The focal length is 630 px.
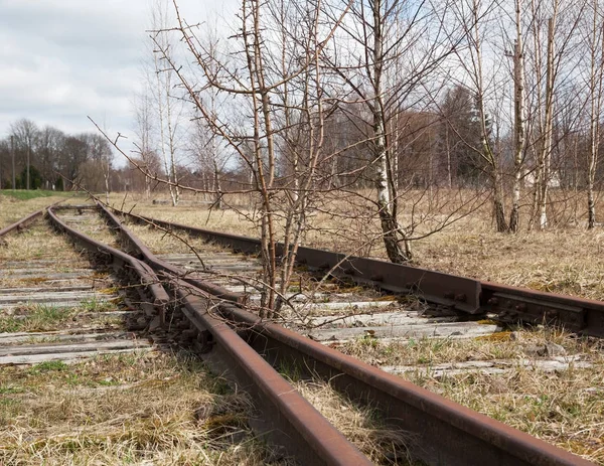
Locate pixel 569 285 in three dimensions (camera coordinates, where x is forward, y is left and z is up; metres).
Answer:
(5.32, -2.27, -0.44)

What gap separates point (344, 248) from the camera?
851 cm

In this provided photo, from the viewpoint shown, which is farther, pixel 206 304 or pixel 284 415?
pixel 206 304

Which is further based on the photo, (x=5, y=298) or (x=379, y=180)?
(x=379, y=180)

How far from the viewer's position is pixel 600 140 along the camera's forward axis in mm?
16906

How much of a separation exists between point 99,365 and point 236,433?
138 centimetres

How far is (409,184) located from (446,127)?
7.70ft

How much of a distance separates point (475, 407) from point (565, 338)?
4.49ft

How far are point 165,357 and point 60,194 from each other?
217ft

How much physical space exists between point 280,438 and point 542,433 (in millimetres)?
951

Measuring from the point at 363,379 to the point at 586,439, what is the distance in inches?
33.1

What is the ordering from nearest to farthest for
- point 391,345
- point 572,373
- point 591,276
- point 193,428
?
point 193,428, point 572,373, point 391,345, point 591,276

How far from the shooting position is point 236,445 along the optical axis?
2281 millimetres

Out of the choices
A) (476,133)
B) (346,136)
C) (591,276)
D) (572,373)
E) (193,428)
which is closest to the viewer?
(193,428)

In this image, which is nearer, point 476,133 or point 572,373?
point 572,373

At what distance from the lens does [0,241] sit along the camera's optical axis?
1064cm

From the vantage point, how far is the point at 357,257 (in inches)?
249

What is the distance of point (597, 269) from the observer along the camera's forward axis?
564 cm

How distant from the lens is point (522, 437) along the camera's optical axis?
1721 millimetres

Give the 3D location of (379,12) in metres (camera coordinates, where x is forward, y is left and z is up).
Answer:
(7.05, -0.87, 2.48)

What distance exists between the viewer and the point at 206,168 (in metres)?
4.37

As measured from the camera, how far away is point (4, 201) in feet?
125

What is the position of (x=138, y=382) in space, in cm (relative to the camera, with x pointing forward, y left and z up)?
(312, 81, -75)
